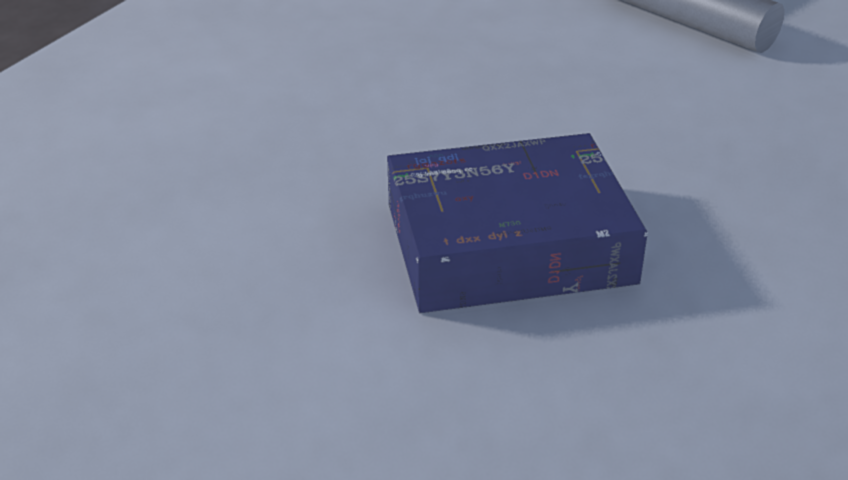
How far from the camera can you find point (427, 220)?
16.09 inches

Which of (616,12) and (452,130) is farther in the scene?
(616,12)

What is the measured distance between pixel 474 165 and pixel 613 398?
11.5cm

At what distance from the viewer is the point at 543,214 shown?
0.411m

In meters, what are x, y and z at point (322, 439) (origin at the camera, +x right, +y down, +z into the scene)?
(-0.033, 0.066, 0.358)

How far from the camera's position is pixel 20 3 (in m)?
2.192

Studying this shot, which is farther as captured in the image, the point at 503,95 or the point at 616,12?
the point at 616,12

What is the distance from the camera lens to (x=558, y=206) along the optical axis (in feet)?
1.362

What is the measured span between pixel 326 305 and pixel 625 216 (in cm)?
11.7

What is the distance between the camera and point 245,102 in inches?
20.91

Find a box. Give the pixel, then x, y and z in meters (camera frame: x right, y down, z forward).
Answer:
(512, 222), at (0.033, -0.007, 0.407)

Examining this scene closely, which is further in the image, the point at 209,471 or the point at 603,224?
the point at 603,224

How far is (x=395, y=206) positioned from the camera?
1.436 ft

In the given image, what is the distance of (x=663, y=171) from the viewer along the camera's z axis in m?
0.481

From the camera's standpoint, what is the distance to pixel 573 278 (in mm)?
410

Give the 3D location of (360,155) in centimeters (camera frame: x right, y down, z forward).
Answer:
(-2.9, -3.8, 49.3)

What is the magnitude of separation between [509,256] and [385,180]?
0.322 feet

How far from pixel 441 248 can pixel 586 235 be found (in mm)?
54
